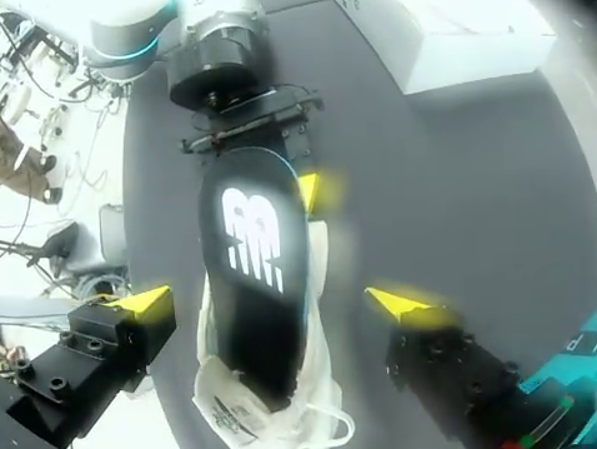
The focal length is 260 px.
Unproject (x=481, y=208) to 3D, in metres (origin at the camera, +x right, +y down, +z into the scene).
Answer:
(0.201, -0.011, 0.238)

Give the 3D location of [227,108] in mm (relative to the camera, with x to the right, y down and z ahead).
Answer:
(-63, -106, 218)

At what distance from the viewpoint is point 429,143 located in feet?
0.836

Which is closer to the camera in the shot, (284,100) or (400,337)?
(400,337)

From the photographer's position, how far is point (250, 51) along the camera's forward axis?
0.176 metres

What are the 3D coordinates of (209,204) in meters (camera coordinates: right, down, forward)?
(-0.048, -0.010, 0.137)

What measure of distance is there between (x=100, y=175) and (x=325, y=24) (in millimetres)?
1500

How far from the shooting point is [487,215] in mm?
236

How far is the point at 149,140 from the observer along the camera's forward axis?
0.299m

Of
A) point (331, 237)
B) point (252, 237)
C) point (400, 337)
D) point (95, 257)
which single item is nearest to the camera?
point (400, 337)

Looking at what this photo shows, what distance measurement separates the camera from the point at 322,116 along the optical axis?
0.897 feet

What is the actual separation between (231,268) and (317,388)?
0.332 ft

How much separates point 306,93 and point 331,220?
0.122m

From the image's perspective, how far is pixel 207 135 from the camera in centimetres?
23.2

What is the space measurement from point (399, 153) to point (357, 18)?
203 mm

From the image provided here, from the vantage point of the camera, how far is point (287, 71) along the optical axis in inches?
11.34

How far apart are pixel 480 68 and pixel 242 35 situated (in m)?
0.286

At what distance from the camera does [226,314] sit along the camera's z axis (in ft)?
0.500

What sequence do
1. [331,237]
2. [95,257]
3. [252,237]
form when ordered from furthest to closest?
[95,257] > [331,237] > [252,237]

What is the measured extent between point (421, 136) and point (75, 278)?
4.155ft

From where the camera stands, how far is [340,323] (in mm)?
241

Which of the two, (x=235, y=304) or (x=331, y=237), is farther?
(x=331, y=237)

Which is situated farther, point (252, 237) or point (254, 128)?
point (254, 128)
